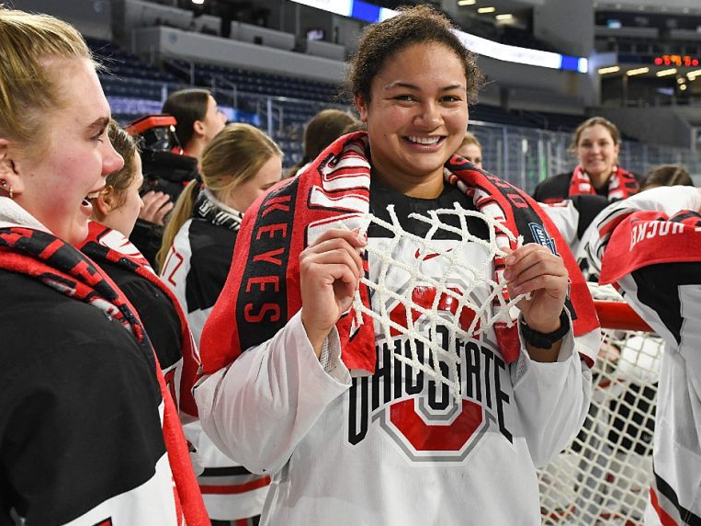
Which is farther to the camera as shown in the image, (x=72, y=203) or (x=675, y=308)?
(x=675, y=308)

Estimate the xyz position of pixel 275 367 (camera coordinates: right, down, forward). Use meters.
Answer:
(-0.11, 0.15, 1.17)

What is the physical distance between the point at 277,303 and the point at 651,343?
4.07 feet

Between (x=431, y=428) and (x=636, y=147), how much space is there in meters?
13.6

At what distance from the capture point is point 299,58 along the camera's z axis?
582 inches

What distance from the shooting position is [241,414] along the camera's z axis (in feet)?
3.95

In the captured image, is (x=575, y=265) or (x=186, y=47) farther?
(x=186, y=47)

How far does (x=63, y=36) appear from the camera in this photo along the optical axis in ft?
3.00

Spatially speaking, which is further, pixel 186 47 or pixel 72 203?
pixel 186 47

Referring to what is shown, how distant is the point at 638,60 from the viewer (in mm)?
21164

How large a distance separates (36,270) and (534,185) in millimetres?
8459

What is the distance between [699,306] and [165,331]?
3.34 ft

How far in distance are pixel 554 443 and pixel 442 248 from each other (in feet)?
1.24

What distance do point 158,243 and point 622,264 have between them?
1.63 meters

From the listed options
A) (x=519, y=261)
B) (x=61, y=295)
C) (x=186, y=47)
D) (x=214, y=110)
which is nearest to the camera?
(x=61, y=295)

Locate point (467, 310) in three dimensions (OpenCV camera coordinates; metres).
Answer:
(0.19, 0.08, 1.31)

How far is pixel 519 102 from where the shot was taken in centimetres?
2007

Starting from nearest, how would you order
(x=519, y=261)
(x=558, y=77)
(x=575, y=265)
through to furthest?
(x=519, y=261) < (x=575, y=265) < (x=558, y=77)

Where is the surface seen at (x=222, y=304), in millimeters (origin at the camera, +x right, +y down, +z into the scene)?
(-198, 65, 1272)

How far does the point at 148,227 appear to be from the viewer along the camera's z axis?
2680mm

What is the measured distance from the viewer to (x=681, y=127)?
64.2 feet

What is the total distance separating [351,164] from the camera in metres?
1.37

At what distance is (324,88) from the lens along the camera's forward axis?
15.0m
